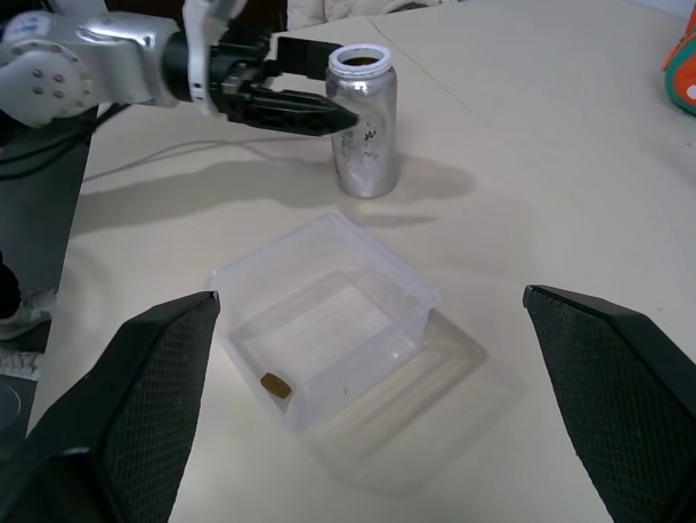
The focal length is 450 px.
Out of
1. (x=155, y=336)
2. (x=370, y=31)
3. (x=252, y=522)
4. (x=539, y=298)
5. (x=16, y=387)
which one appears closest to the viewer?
(x=155, y=336)

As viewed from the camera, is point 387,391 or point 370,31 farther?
point 370,31

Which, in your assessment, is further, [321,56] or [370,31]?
[370,31]

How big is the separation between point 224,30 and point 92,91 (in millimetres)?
104

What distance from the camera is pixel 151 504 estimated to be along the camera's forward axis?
0.066 meters

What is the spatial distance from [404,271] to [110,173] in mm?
306

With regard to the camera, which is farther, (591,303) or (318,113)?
(318,113)

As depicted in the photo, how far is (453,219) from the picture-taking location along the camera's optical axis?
36.1 centimetres

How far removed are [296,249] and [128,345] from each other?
0.889 feet

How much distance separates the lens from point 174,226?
1.220 feet

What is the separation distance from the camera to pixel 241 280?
0.324m

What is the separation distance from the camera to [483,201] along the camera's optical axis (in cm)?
37.6

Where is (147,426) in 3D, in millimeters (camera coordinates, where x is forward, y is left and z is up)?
(65, 29, -24)

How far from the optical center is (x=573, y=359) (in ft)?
0.278

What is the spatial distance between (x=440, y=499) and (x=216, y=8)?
1.028 ft

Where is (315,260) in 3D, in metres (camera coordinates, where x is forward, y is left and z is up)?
(0.333, 0.024, 0.001)

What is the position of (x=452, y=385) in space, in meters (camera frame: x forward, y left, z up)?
(0.262, -0.060, -0.072)

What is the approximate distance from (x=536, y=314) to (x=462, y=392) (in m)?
0.172

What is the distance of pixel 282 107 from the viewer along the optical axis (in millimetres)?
297

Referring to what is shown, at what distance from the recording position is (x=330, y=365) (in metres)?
0.274

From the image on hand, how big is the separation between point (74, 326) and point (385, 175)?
0.259 metres

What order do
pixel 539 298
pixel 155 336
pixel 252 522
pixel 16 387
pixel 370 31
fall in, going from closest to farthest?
1. pixel 155 336
2. pixel 539 298
3. pixel 252 522
4. pixel 16 387
5. pixel 370 31

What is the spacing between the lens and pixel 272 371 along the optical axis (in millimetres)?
273
